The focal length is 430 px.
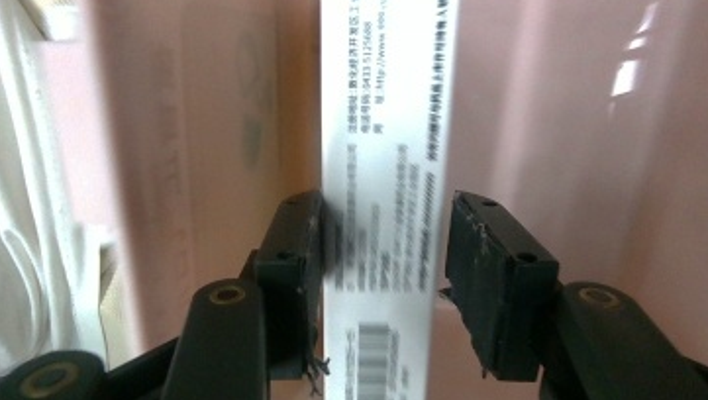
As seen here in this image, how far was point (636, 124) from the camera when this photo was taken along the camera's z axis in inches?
6.93

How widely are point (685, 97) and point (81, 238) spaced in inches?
12.29

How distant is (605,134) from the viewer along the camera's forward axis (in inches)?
7.05

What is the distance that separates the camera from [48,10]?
0.212 meters

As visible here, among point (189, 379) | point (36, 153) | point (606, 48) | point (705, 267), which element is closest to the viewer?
point (189, 379)

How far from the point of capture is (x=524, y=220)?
0.642 feet

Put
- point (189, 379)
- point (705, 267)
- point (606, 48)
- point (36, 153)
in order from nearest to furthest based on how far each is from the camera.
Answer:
1. point (189, 379)
2. point (606, 48)
3. point (705, 267)
4. point (36, 153)

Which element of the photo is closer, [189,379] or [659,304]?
[189,379]

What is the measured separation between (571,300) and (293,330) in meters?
0.047

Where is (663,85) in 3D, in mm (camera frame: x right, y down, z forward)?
(122, -45, 170)

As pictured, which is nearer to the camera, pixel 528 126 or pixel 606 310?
pixel 606 310

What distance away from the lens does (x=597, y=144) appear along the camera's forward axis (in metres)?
0.181

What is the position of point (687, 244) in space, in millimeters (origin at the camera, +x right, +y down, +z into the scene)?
(145, 19, 188)

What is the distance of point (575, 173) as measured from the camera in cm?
18.6

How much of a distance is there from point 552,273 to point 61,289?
0.297 metres

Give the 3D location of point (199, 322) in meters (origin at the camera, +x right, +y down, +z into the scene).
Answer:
(-0.023, 0.018, 0.062)

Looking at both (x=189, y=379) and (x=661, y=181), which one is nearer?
(x=189, y=379)

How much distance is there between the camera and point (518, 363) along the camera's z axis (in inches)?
3.10

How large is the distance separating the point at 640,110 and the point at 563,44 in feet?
0.136

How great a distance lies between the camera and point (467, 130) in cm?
18.7

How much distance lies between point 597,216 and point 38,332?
33.7cm

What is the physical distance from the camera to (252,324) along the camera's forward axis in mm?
62
